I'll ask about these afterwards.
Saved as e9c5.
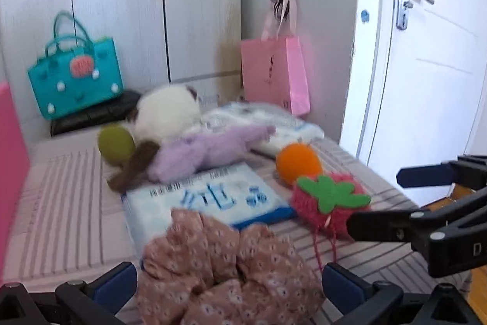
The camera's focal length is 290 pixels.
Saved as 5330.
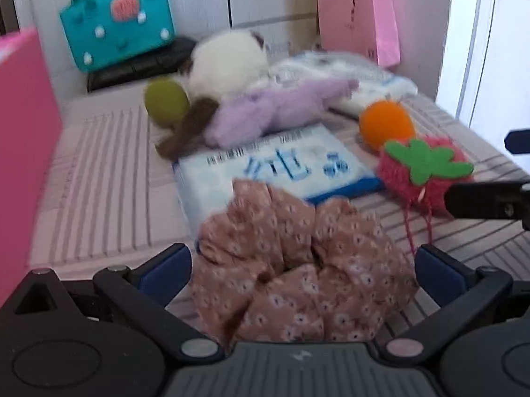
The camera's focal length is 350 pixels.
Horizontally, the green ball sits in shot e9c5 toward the left.
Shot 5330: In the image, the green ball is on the left.
